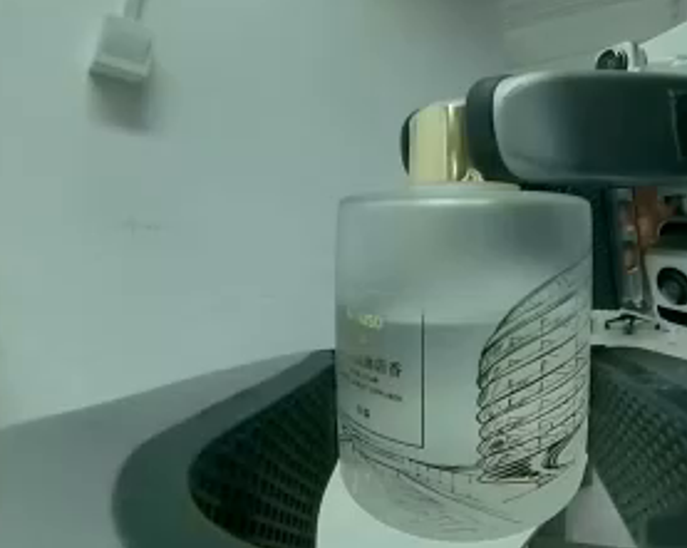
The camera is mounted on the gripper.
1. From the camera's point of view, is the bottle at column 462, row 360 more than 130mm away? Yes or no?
no
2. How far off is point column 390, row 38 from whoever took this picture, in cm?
111cm
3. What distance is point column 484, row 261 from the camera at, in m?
0.07m
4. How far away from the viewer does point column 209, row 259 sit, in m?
0.73m
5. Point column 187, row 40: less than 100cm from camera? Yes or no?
yes
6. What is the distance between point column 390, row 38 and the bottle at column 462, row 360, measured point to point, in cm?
132cm
